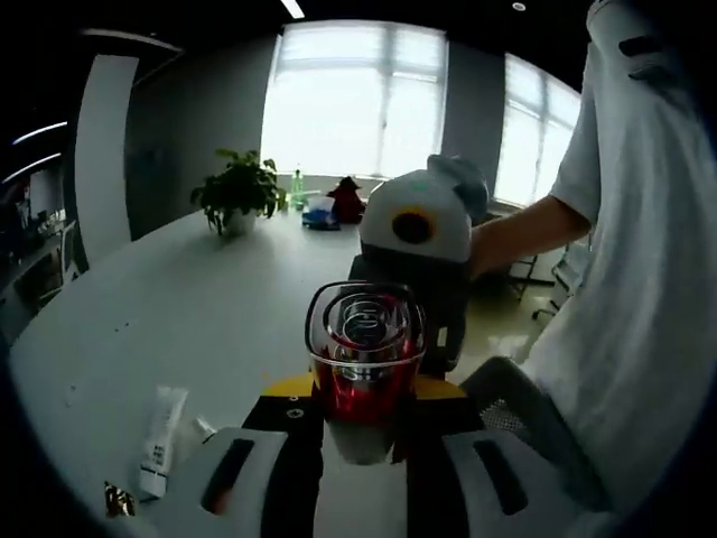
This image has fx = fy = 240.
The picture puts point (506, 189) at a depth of 2.1m.
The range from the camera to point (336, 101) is 1.9m.
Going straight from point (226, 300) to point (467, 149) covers 2.4m.
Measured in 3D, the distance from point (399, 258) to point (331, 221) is 0.9m.
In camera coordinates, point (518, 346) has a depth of 1.5m.
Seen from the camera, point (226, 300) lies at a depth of 0.5m.
